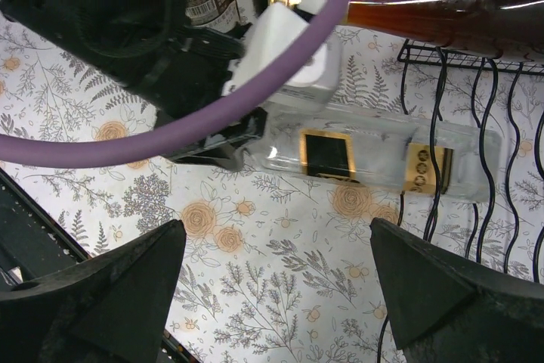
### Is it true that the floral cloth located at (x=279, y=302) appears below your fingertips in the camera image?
yes

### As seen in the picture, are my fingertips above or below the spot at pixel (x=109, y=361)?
above

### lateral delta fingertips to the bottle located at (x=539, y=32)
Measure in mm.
right 178

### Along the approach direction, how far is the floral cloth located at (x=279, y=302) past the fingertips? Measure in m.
0.044

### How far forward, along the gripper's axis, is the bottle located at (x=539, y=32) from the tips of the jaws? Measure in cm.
14.0

